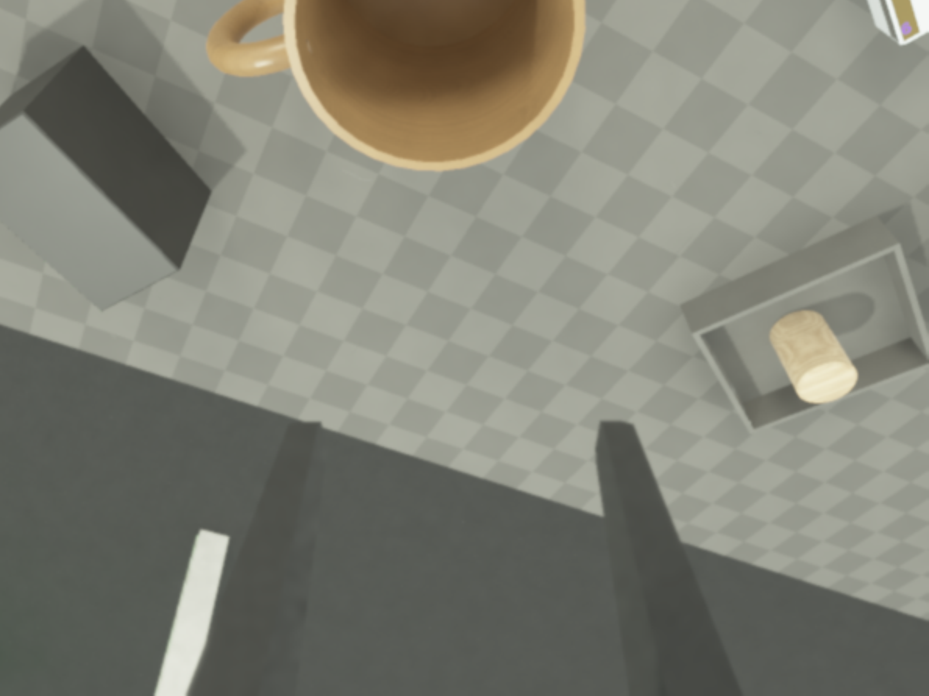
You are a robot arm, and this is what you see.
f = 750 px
I need to move sideways to line up with the tray seen at (845, 303), and the move is 0.217 m right.
The camera sees the box seen at (85, 181) at a depth of 0.288 m.
The approach-axis offset between the TCP and the tray seen at (845, 303) is 0.251 m.
The gap from the gripper tips to the mug seen at (419, 46) is around 0.247 m.
For alignment with the cylinder seen at (812, 356), the direction of travel is right.
